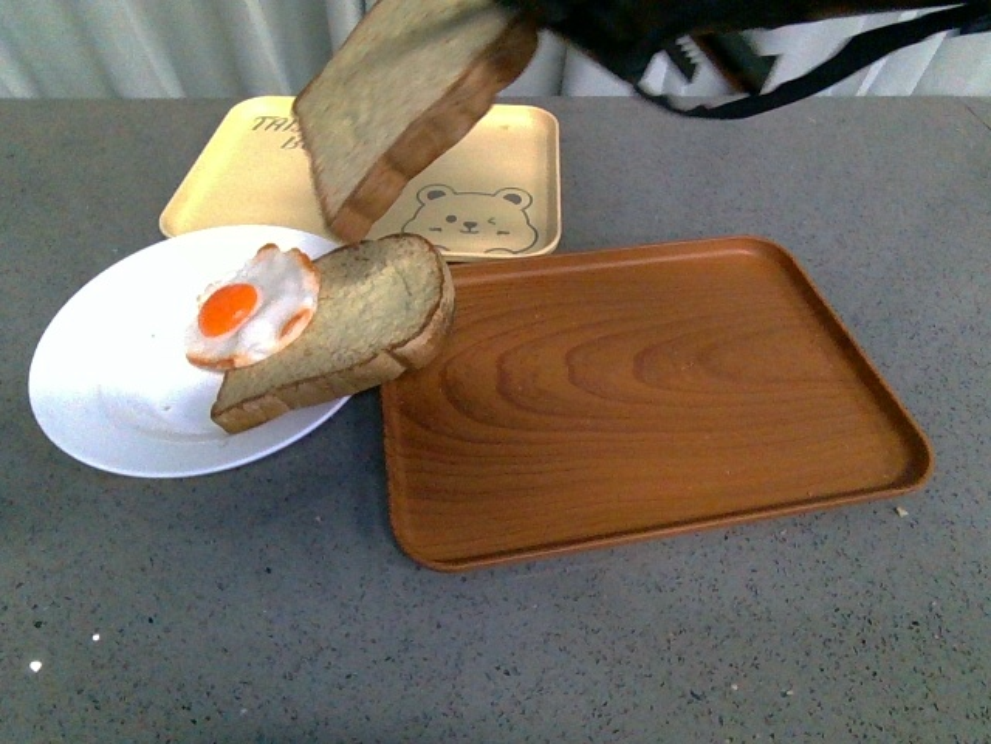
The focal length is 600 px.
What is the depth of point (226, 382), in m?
0.350
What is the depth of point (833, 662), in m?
0.289
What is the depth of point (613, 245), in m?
0.466
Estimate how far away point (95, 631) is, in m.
0.289
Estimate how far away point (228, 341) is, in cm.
36.4
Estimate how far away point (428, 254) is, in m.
0.363
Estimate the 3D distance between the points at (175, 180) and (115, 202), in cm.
5.2
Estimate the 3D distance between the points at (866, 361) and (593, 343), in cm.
18.0
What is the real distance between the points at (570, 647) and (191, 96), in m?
0.631
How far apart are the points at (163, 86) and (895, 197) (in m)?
0.715
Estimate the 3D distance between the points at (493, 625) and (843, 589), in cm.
18.2
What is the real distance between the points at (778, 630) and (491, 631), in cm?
14.0
